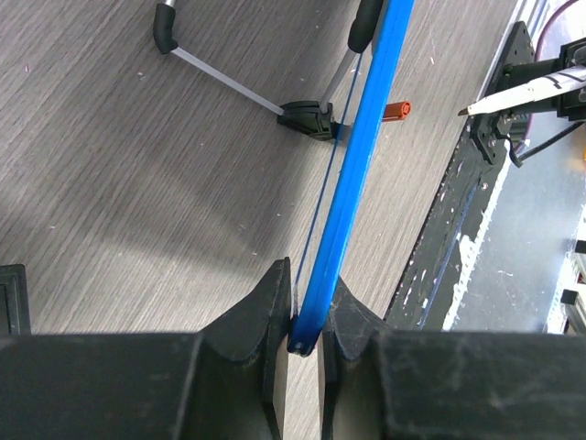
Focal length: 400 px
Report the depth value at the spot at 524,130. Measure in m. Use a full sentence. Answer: The distance between the camera and the spot at 524,130 comes out to 0.563 metres.
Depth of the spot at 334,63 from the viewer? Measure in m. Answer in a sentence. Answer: The z-distance from the camera to the spot at 334,63 is 0.322 metres.
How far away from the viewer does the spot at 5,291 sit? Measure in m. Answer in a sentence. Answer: Along the camera's viewing axis, the spot at 5,291 is 0.180 metres out.
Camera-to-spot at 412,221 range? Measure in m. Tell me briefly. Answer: The spot at 412,221 sits 0.413 metres from the camera.
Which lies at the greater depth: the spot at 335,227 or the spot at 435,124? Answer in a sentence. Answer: Between the spot at 335,227 and the spot at 435,124, the object deeper in the scene is the spot at 435,124.
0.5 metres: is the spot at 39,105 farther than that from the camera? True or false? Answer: false
